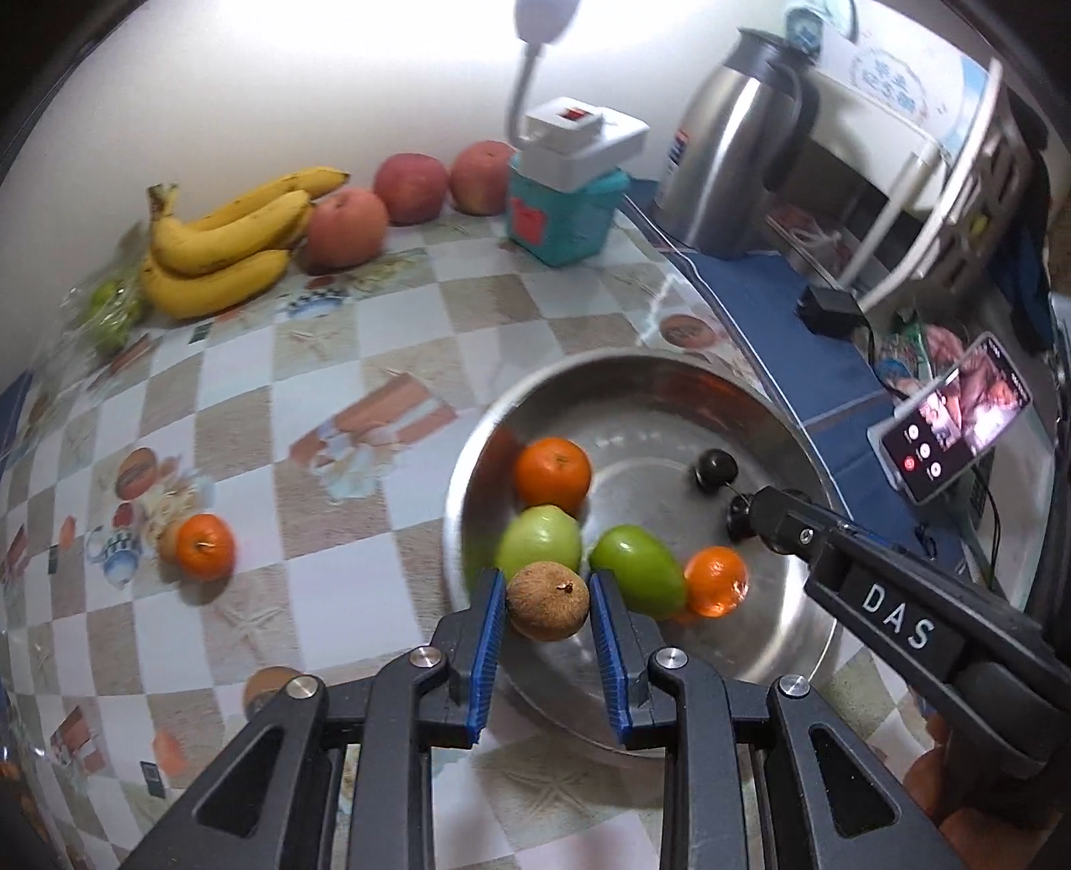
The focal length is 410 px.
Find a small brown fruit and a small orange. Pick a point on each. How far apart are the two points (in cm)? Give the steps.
Small brown fruit: pixel (544, 593), depth ≈ 11.6 cm
Small orange: pixel (552, 472), depth ≈ 20.0 cm
Offset across the image ≈ 3.5 cm
Depth offset = 20.0 − 11.6 = 8.4 cm
Total distance = √(offset across the image² + depth offset²) = √(3.5² + 8.4²) = 9.1 cm
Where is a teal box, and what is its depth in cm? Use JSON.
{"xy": [563, 227], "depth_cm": 28.3}
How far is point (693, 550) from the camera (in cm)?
22.8
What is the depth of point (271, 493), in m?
0.205
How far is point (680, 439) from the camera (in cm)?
25.8
